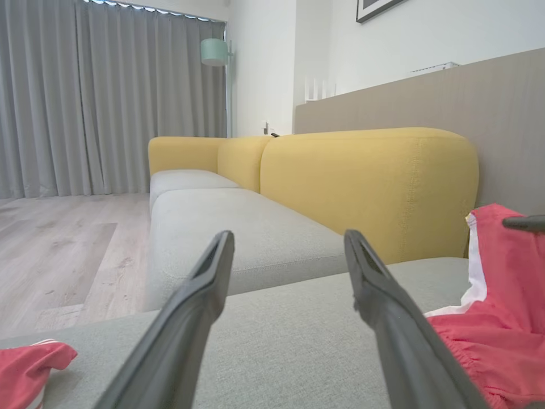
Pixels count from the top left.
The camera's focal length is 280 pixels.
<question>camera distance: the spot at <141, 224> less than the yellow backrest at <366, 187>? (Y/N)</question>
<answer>N</answer>
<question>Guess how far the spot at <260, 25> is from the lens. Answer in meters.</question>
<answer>Around 2.487m</answer>
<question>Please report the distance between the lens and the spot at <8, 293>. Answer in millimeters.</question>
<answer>Around 1137mm</answer>
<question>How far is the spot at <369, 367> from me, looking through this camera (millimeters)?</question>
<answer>Around 275mm</answer>
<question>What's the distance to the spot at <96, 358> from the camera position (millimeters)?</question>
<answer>Around 296mm</answer>
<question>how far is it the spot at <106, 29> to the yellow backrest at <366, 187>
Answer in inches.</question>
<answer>Around 141.9in</answer>
